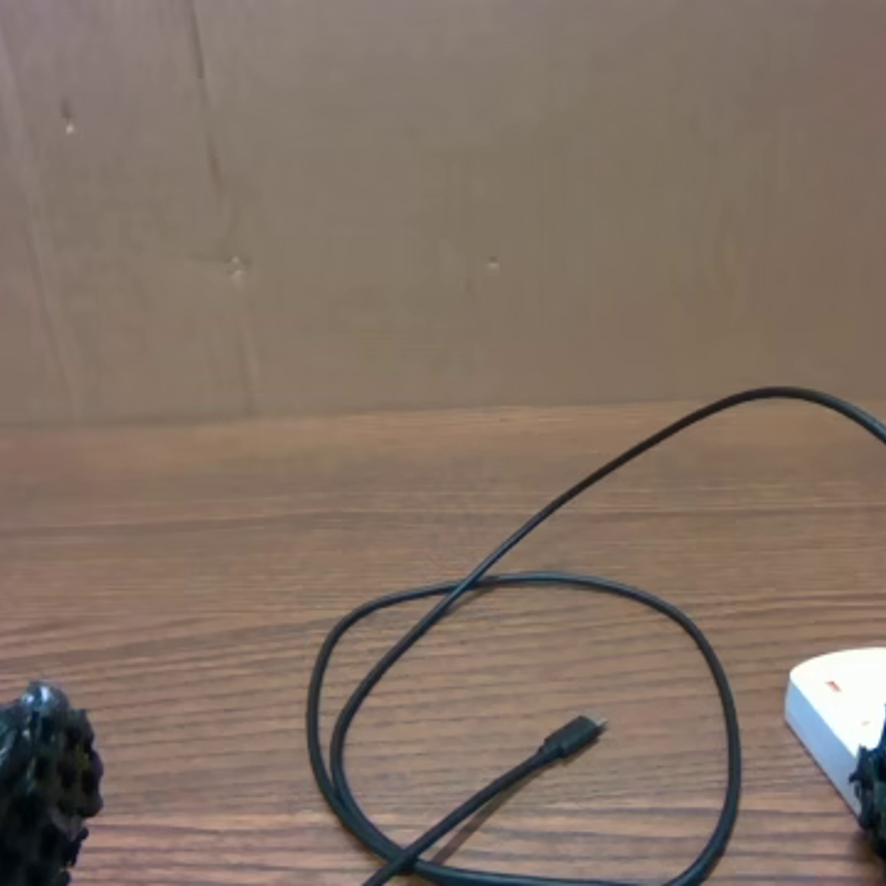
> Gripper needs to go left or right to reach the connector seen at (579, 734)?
right
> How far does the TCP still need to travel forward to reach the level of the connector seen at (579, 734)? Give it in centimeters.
roughly 17 cm
